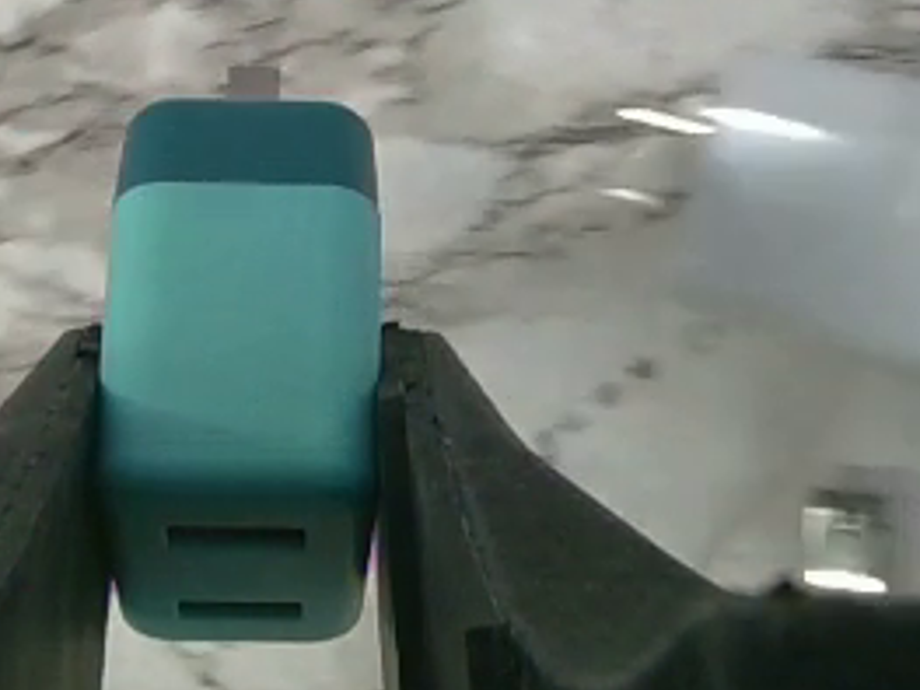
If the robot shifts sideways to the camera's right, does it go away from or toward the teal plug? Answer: away from
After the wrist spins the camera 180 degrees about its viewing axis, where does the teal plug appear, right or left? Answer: right
